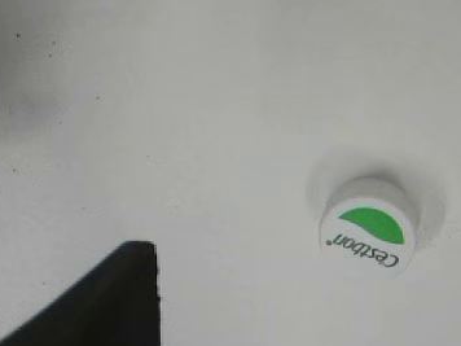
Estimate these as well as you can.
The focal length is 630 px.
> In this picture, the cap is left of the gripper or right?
right
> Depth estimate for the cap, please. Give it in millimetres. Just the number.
188
